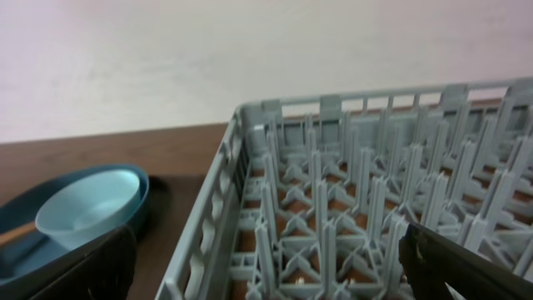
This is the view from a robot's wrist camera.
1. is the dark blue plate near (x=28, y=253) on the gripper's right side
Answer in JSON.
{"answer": false}
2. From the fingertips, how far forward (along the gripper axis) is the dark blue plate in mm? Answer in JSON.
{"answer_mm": 177}
